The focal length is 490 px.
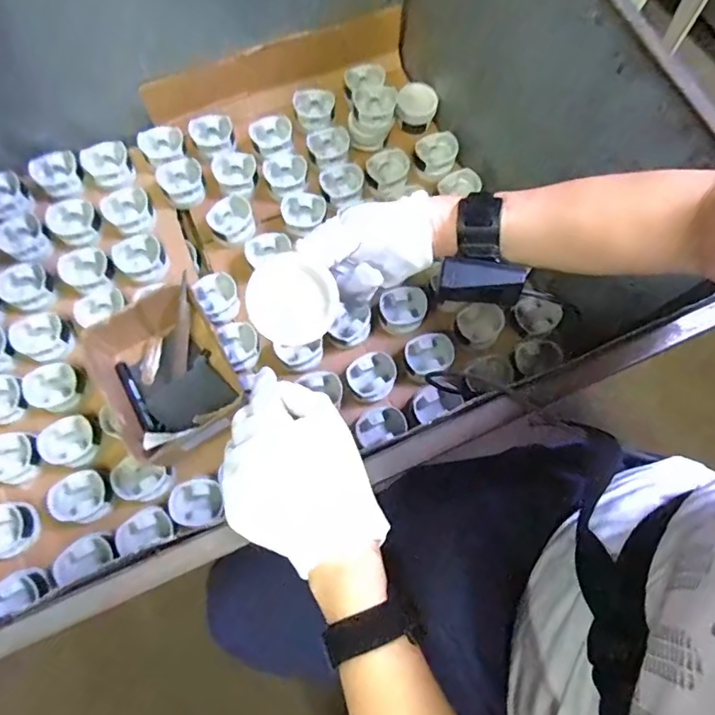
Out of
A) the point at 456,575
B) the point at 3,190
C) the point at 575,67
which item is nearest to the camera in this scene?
the point at 456,575

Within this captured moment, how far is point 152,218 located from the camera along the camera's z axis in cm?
83.8

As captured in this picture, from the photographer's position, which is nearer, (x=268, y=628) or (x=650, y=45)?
(x=268, y=628)

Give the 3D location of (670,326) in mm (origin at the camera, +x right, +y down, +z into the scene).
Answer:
(260, -26, 412)

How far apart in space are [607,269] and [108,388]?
24.79 inches

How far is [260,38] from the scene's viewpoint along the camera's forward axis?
0.85 meters

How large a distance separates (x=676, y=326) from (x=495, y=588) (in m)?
0.27

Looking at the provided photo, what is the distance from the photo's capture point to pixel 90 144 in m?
0.88

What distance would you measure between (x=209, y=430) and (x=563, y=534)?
0.46m

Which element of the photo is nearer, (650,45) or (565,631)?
(565,631)

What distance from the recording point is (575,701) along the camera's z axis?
317 mm

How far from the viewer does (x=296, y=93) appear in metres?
0.90

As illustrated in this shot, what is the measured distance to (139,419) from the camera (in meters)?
0.70

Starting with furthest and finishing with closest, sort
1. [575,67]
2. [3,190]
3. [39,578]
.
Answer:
[3,190], [39,578], [575,67]

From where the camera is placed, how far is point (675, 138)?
50.8 centimetres

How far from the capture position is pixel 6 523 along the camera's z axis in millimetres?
699

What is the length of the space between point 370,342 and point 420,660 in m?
0.57

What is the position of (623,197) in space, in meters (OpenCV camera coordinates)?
(0.200, -0.120, 0.372)

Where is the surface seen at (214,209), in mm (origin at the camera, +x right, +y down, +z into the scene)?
(-245, -253, 844)

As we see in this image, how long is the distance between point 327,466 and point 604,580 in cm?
20.8

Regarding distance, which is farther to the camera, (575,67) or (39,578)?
(39,578)

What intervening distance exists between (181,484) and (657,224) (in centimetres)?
65.7

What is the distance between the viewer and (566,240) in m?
0.39
